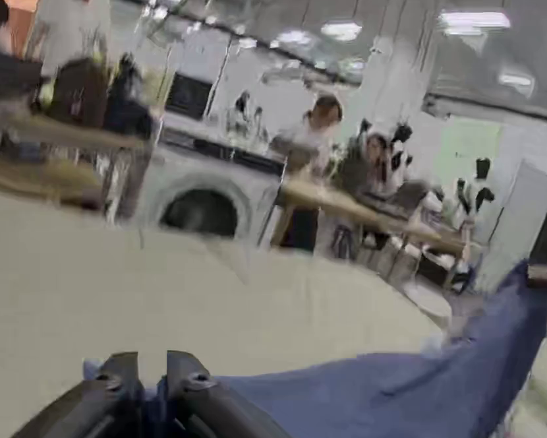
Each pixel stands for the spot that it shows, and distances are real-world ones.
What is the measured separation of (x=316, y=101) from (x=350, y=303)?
1832 millimetres

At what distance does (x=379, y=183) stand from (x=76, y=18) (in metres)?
2.485

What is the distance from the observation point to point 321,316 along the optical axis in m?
0.974

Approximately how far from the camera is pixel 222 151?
1.513 meters

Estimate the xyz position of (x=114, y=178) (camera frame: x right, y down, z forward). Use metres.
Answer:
(-0.725, -0.186, 1.607)

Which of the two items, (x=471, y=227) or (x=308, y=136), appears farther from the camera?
(x=471, y=227)

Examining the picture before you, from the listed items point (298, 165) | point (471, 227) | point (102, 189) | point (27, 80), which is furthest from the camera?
point (471, 227)

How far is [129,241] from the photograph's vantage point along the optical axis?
94.3 centimetres

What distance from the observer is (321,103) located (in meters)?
2.604

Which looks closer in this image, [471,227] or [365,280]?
[365,280]

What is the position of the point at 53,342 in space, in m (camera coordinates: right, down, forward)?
(-0.312, 0.194, 0.472)

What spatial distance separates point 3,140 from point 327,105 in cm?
210.0

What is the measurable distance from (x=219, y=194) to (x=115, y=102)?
599 mm

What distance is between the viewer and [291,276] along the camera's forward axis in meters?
1.170

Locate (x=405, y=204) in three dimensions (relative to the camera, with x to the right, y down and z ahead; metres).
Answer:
(0.937, -0.085, 2.602)

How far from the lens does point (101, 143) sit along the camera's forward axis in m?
1.319

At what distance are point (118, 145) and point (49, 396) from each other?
113.4 cm

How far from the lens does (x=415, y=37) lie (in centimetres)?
654.1

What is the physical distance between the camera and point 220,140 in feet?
4.921

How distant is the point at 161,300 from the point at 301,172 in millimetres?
1636

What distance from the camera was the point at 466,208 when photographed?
4215 mm

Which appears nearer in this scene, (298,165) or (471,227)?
(298,165)

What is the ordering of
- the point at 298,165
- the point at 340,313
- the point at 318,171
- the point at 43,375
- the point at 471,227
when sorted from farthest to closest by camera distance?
the point at 471,227 > the point at 318,171 > the point at 298,165 > the point at 340,313 > the point at 43,375
